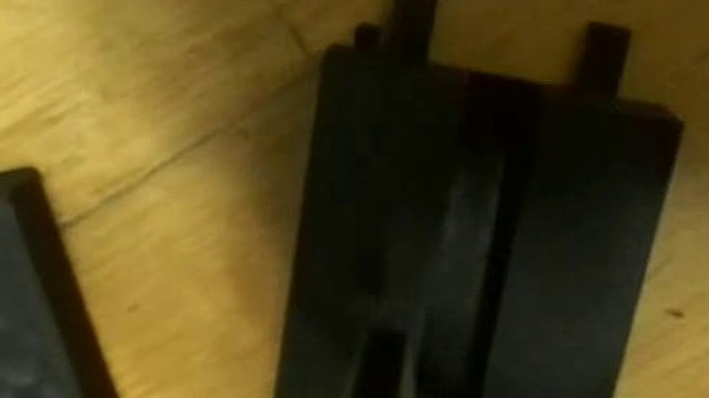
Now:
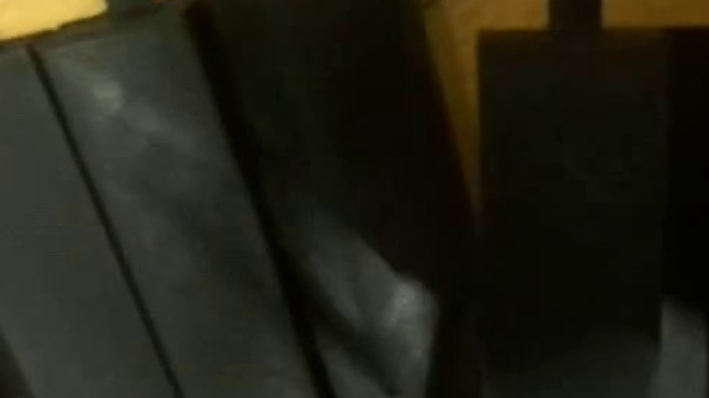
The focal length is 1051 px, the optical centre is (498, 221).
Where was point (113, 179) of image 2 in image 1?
out of view
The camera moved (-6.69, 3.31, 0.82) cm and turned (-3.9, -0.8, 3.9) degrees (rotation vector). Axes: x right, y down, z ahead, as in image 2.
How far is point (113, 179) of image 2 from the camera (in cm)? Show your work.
Same point in image 1: out of view, so can't triangulate
Estimated depth: about 18.6 cm
